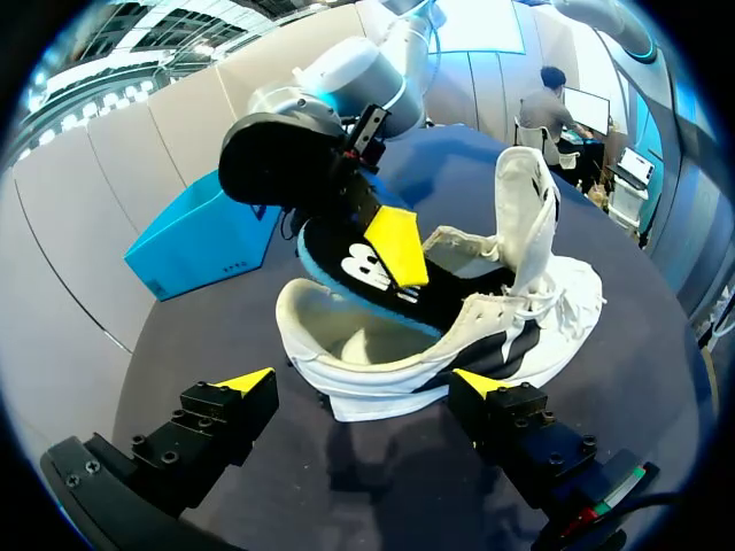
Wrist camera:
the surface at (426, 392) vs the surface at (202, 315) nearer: the surface at (426, 392)
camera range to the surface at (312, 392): 21.2 cm
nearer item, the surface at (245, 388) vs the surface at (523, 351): the surface at (245, 388)
